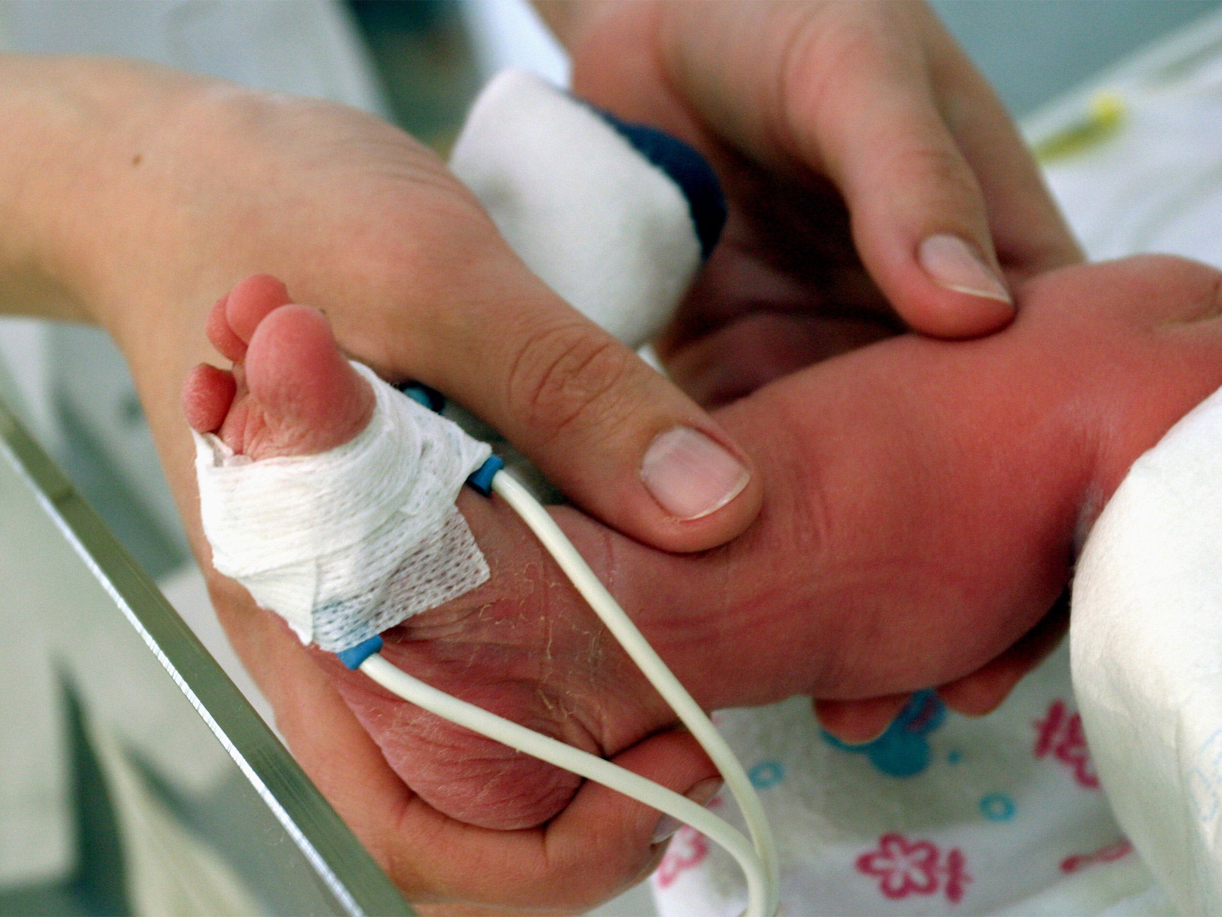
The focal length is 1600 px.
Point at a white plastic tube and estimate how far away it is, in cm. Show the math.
Location: (650, 669)
Edge pixels: (500, 471), (778, 885)
Size in the image = sqrt((778 - 500)^2 + (885 - 471)^2) = 499 px
Physical size: about 6.5 cm
Depth = focal length * physical size / size in the image = 1600 * 6.5 / 499 = 20.8 cm
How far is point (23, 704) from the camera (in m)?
0.30
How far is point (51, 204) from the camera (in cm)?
28.1
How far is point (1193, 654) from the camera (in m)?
0.21
